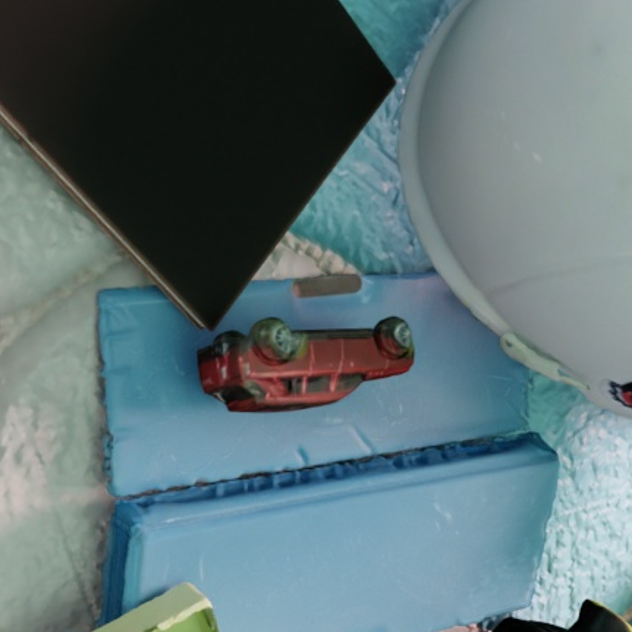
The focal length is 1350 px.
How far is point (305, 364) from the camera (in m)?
0.520
